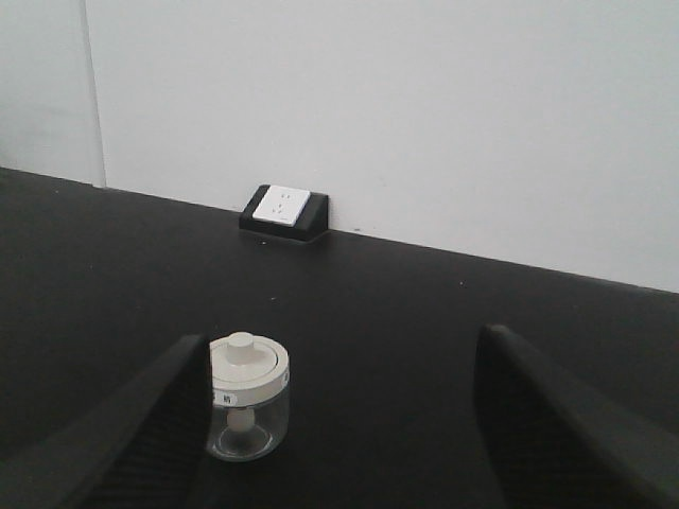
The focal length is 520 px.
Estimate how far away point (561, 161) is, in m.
0.81
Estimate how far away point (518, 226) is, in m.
0.87
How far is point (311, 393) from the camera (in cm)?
54.1
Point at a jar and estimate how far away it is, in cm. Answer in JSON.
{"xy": [250, 366], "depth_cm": 43.8}
